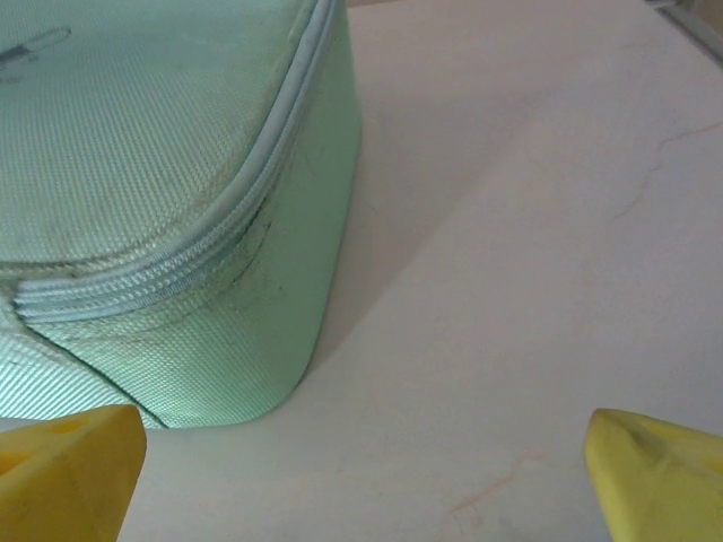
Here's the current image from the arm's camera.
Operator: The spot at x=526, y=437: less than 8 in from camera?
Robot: yes
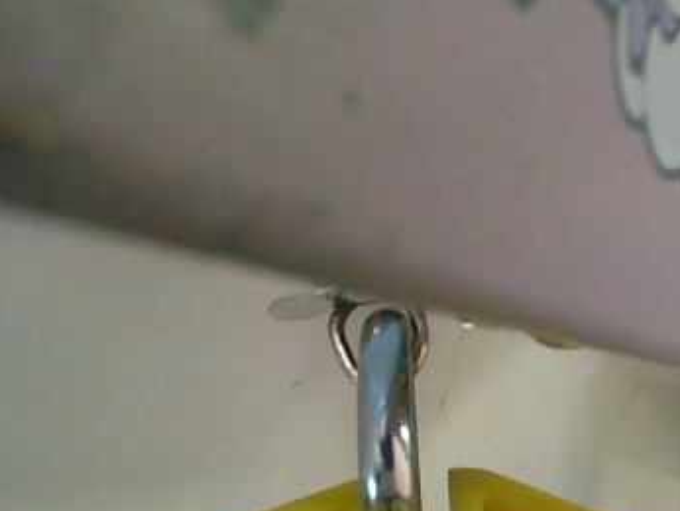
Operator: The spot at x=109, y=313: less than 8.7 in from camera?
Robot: yes
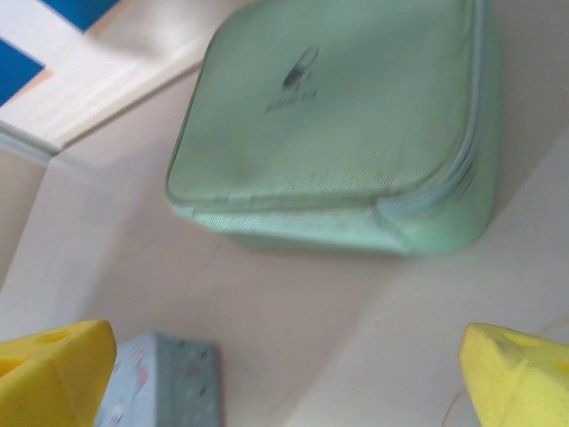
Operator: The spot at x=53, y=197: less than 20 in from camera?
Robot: no
